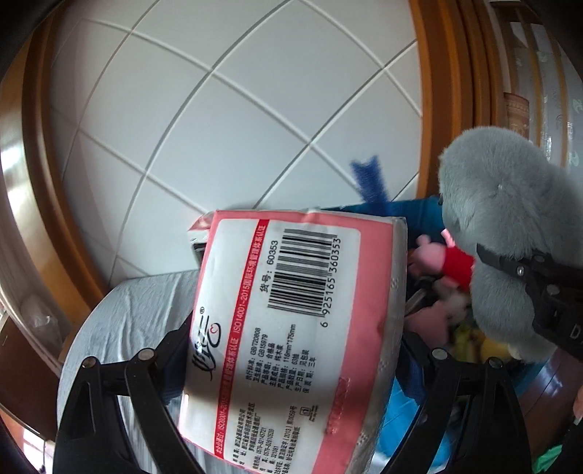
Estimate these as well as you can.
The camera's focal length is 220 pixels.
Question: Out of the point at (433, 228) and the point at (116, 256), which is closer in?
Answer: the point at (433, 228)

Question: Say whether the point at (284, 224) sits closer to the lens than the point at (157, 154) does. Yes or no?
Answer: yes

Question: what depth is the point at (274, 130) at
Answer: 26.9 inches

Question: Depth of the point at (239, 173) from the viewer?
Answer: 29.1 inches

